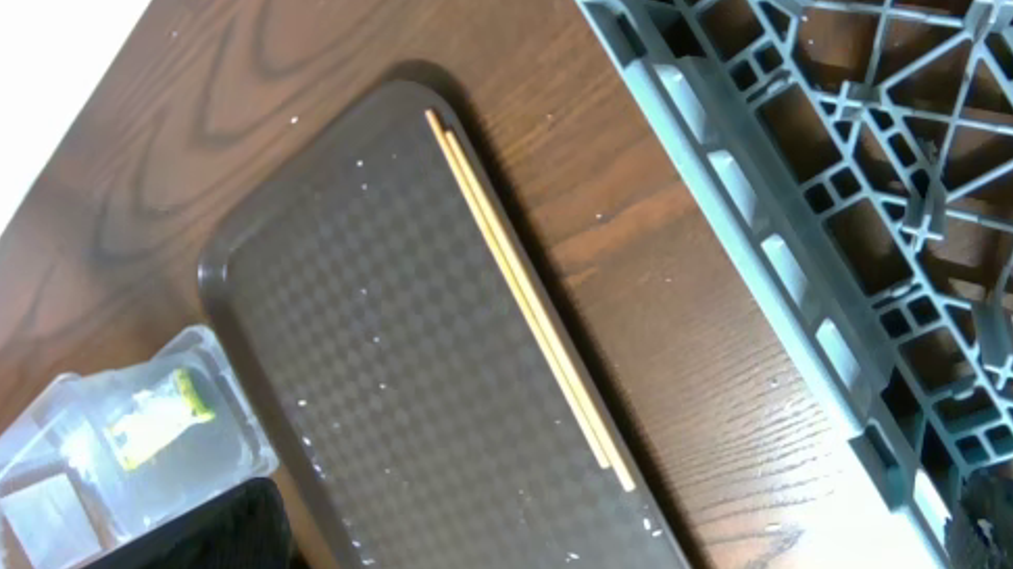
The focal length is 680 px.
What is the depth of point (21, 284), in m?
0.681
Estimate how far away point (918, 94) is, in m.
0.289
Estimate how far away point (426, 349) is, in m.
0.455
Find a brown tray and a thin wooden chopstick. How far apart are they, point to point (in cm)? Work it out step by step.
Brown tray: pixel (515, 563), depth ≈ 46.6 cm
Thin wooden chopstick: pixel (486, 219), depth ≈ 40.6 cm
Offset across the image ≈ 23.2 cm
Depth offset = 46.6 − 40.6 = 6.0 cm
Distance = √(offset across the image² + depth offset²) = √(23.2² + 6.0²) = 24.0 cm
